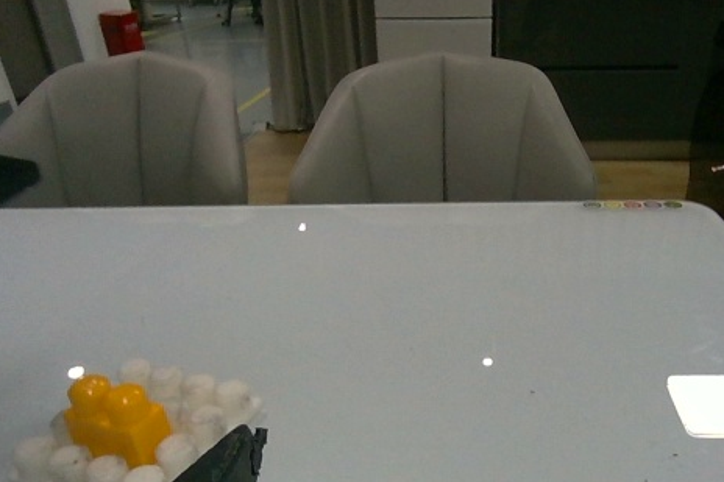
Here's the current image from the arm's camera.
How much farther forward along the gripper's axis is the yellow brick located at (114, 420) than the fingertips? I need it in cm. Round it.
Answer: Close to 24 centimetres.
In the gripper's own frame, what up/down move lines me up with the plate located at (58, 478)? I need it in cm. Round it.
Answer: The up/down move of the end effector in its own frame that lines it up with the plate located at (58, 478) is 25 centimetres down.
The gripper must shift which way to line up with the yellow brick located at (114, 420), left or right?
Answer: left
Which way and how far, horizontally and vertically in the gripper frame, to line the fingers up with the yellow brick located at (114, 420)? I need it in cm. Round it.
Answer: Go 23 centimetres to the left and 22 centimetres down.
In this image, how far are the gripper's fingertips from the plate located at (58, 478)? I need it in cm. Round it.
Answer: Close to 43 centimetres.
